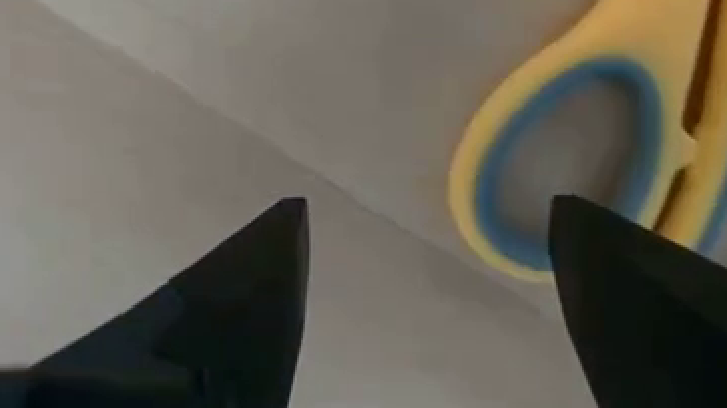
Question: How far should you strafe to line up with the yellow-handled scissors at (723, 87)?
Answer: Right: 5.1 cm

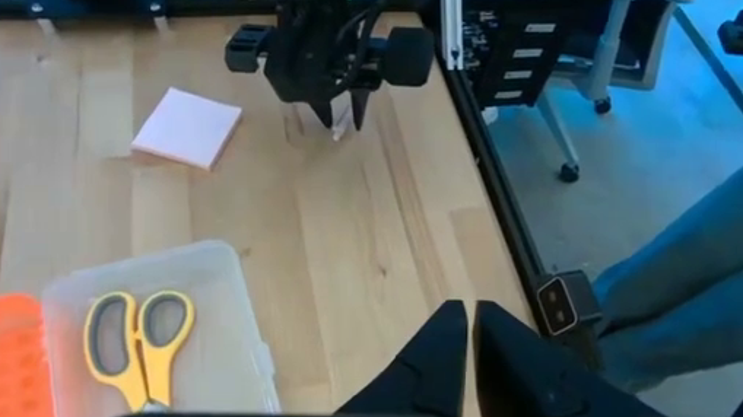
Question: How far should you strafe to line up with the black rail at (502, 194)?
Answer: Right: 6.7 cm

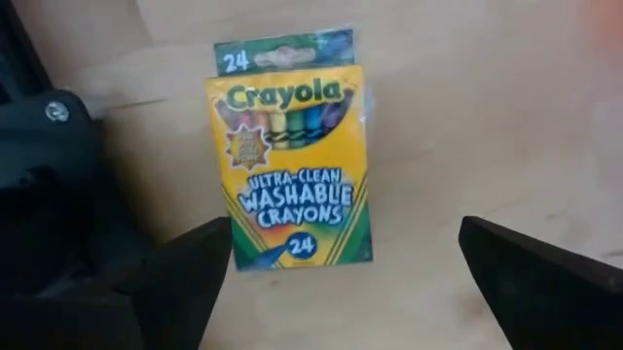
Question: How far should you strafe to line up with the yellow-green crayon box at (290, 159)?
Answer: Left: 2.1 cm

